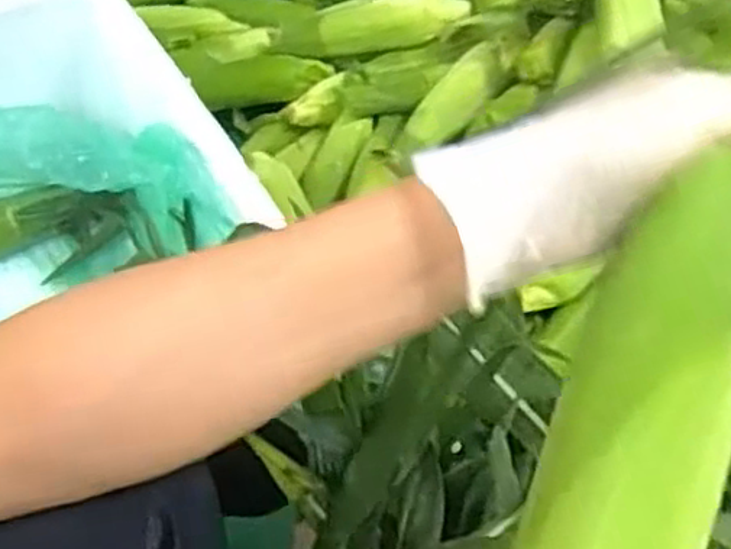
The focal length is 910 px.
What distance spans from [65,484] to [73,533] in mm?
67

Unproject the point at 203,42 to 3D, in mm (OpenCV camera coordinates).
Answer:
(-214, -307, 1176)

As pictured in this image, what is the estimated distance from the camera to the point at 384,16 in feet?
3.505

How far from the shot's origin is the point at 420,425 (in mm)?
499

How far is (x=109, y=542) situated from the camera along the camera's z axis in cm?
39.6

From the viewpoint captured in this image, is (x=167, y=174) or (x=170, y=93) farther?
(x=170, y=93)

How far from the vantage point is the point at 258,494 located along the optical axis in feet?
1.990

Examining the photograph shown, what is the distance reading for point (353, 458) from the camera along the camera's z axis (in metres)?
0.494

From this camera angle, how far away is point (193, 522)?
0.411 m

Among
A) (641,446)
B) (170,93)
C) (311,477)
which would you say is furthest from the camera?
(170,93)

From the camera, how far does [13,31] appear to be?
79.5 centimetres

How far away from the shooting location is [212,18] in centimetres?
121.4

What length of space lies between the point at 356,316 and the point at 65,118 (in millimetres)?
594

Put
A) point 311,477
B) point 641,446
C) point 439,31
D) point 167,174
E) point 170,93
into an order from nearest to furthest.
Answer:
point 641,446 → point 311,477 → point 167,174 → point 170,93 → point 439,31

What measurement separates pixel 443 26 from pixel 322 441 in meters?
0.687

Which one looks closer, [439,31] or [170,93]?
[170,93]

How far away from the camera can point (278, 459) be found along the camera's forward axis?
1.617ft

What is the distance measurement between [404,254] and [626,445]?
0.097 metres

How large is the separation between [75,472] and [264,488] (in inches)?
11.23

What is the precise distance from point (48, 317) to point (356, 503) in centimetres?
20.9

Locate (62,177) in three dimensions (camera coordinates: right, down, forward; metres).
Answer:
(-0.275, -0.088, 0.798)

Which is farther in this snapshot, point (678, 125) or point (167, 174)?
point (167, 174)

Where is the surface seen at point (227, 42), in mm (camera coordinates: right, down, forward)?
(-181, -305, 1175)
